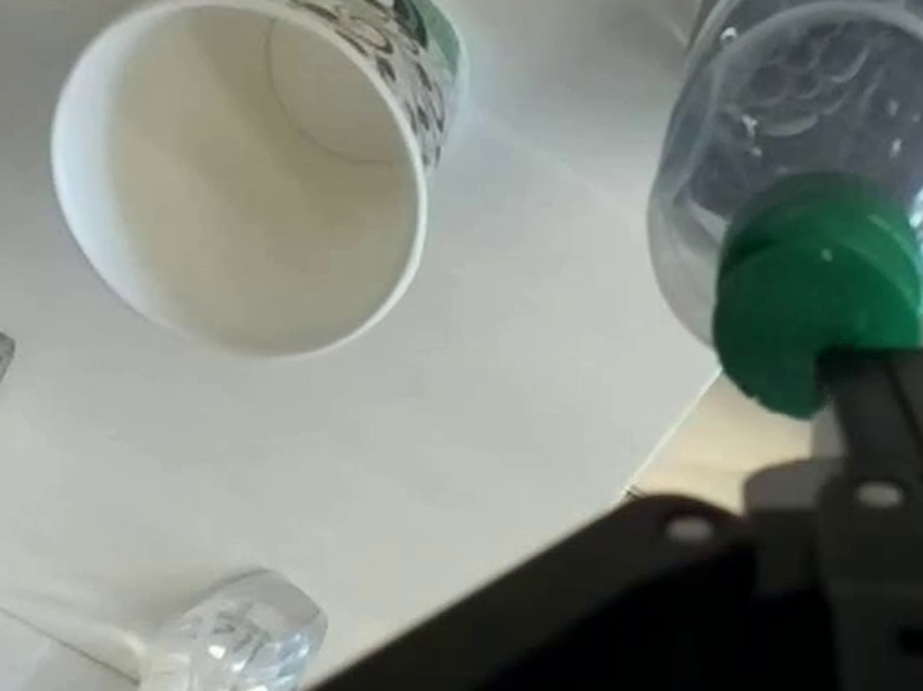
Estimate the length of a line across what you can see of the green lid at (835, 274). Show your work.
Actual size ≈ 3.3 cm
Opposite edges: (716, 350), (911, 226)
Size in the image = √((911 - 716)² + (350 - 226)²) = 231 px
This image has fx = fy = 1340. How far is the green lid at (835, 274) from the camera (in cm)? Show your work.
Depth = focal length × actual size / size in the image = 1340 × 3.3 / 231 = 19.1 cm
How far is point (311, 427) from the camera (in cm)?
46.9
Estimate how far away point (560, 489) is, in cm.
47.0
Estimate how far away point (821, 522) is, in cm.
12.3
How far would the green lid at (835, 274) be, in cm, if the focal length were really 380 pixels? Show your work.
Depth = focal length × actual size / size in the image = 380 × 3.3 / 231 = 5.4 cm
